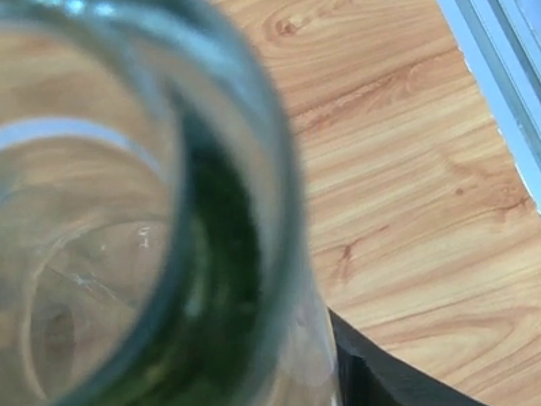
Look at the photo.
Can you estimate how far the surface at (x=438, y=180) is from the surface at (x=424, y=182)?
Around 8 millimeters.
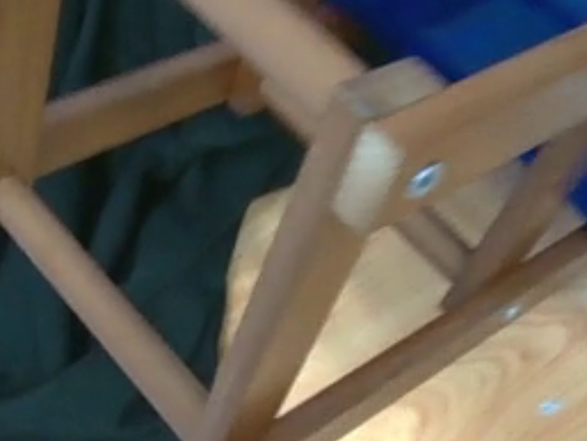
Can you estimate how far the surface at (x=17, y=42) is from the surface at (x=5, y=5)?
Around 12 millimeters.
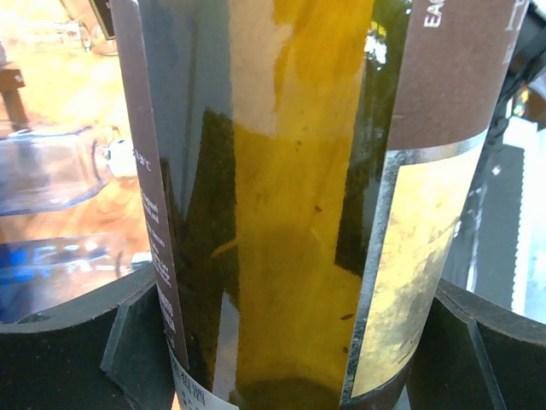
Can you estimate how far the surface at (x=172, y=292) is from the surface at (x=359, y=217)?
Around 44 millimeters.
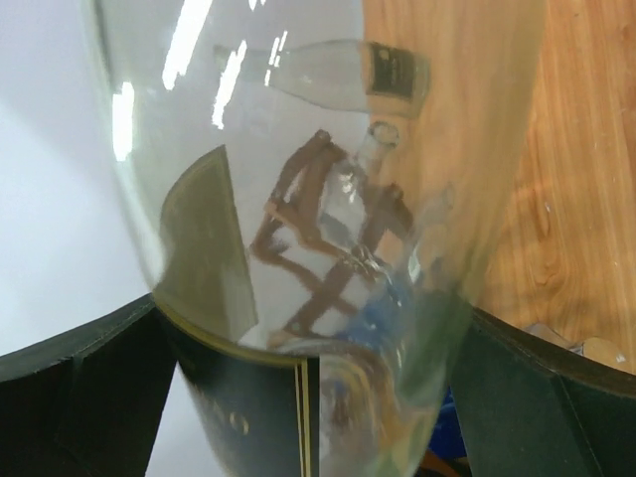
Can you estimate how far the surface at (x=29, y=139) is from the surface at (x=115, y=169)?
Around 117 millimeters.
